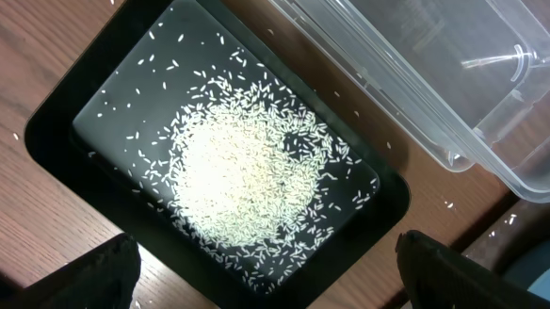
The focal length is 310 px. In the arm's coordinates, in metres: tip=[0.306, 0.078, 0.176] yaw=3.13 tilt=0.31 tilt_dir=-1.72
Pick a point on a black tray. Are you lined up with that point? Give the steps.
Black tray: pixel (59, 147)
Going straight down, the gripper lands at: (255, 146)
Error right in the image ≈ -0.169 m
Error up in the image ≈ -0.001 m
Image right, in the arm's axes = (cos(yaw), sin(yaw)) = (cos(3.13), sin(3.13)) = (-1.000, 0.012)
Image up, in the arm's axes = (-sin(yaw), cos(yaw)) = (-0.012, -1.000)
Move = error right * image right + error up * image up = -0.169 * (-1.000, 0.012) + (-0.001) * (-0.012, -1.000) = (0.169, -0.001) m
New position = tip + move = (0.306, 0.078) + (0.169, -0.001) = (0.475, 0.077) m
Length of the move = sqrt(0.169^2 + (-0.001)^2) = 0.169 m
Lined up (within 0.02 m)? 0.169 >= 0.02, so no
